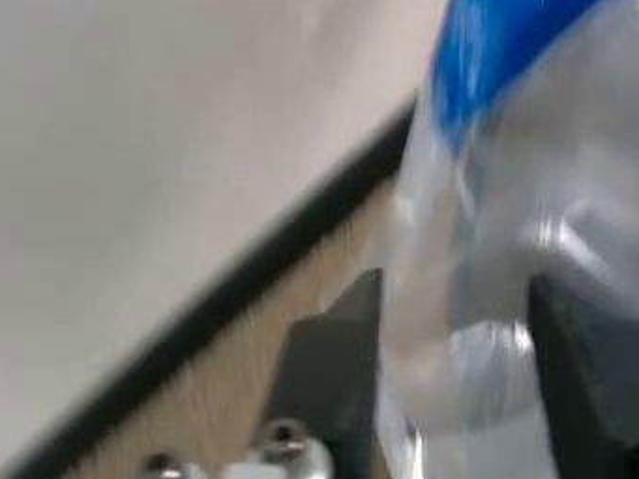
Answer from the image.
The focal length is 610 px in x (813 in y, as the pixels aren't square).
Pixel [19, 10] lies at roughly 36 cm from the camera.
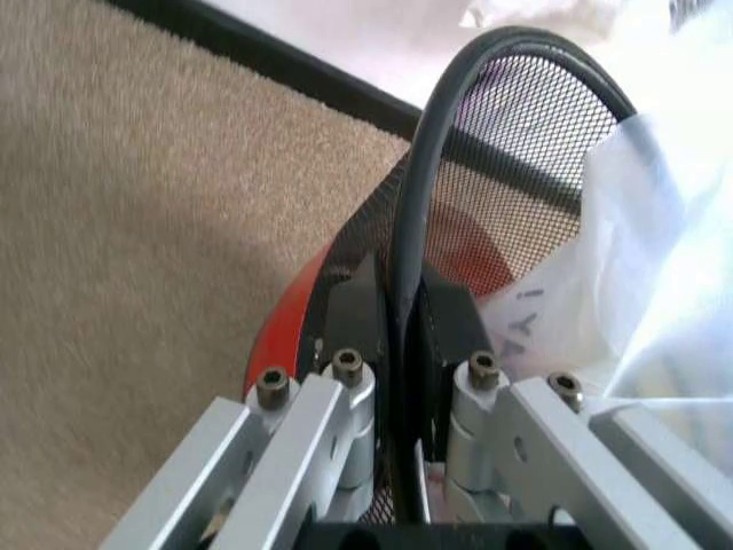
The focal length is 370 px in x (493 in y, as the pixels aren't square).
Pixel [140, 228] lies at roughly 37 cm from the camera.
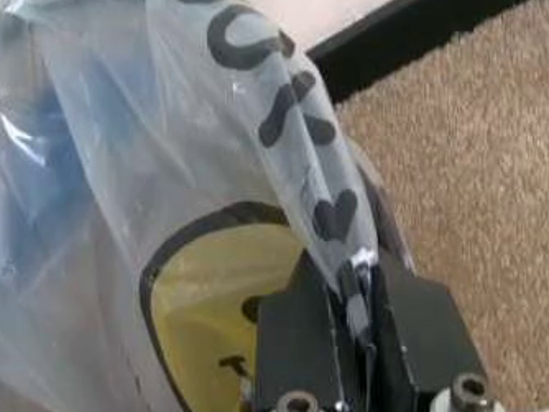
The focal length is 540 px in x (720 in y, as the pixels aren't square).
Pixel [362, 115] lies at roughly 47 cm from the camera.
